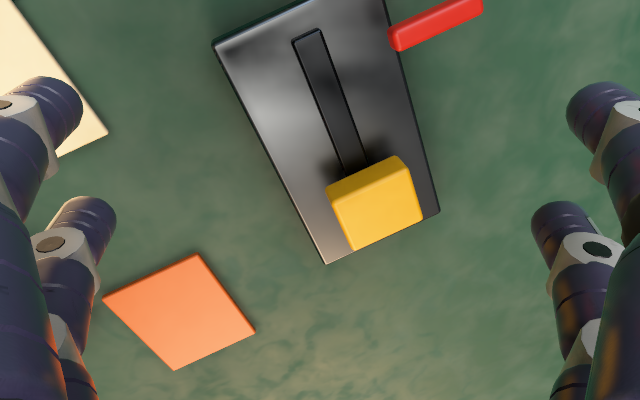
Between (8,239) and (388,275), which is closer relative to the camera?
(8,239)

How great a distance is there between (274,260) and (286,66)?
0.521 feet

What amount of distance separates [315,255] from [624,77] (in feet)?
0.906

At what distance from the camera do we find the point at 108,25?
235mm

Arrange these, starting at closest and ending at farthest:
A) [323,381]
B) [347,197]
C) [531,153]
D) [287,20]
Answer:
1. [287,20]
2. [347,197]
3. [531,153]
4. [323,381]

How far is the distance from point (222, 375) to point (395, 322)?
0.558ft

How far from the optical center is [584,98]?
17.5cm

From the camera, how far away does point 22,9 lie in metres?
0.222

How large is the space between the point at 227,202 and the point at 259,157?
0.135ft

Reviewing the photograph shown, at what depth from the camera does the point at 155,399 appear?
1.292 ft

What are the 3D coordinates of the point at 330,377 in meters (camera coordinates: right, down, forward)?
(0.011, 0.180, 0.436)

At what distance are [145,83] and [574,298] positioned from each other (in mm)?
243

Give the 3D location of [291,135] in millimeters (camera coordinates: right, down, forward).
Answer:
(-18, -40, 269)

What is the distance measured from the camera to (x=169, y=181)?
0.947ft

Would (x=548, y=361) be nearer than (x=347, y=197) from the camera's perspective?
No

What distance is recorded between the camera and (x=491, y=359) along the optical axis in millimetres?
487

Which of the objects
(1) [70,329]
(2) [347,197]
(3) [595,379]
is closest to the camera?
(3) [595,379]

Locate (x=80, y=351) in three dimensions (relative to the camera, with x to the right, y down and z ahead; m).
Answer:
(-0.085, 0.054, 0.152)

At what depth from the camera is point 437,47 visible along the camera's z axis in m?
0.284

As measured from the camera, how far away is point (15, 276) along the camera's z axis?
81 mm

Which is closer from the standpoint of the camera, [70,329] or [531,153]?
[70,329]

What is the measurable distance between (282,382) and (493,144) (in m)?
0.295

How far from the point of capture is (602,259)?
0.172 meters
